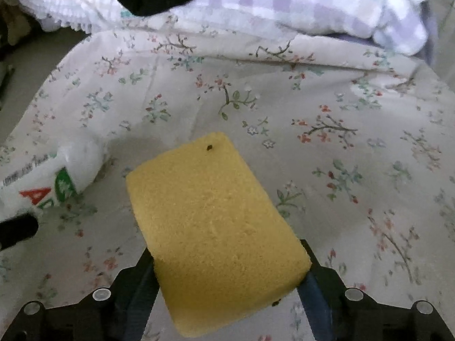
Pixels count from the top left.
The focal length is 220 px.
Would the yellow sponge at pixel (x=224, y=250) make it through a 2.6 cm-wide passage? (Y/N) N.
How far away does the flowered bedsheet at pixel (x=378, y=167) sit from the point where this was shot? Roughly 14.9 cm.
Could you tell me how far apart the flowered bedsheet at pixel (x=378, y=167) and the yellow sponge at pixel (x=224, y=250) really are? Roughly 14.3 cm.
